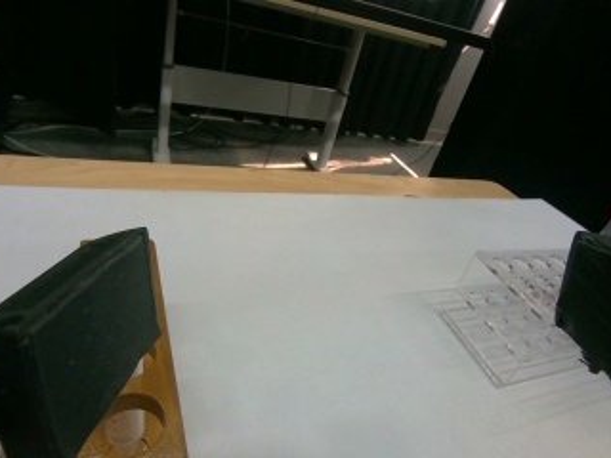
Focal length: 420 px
**Question:** Checking: how far is the spot at [375, 58] from my camera right now? Measure in meters. Just the number.
**Answer:** 2.31

**Question:** Can you tell how far the spot at [41, 193] is from the camera? Measure in meters. Just the number.
**Answer:** 0.37

**Question:** Distance between the spot at [283, 182] and the spot at [228, 56] please
Measure in meters. Just the number.
**Answer:** 1.57

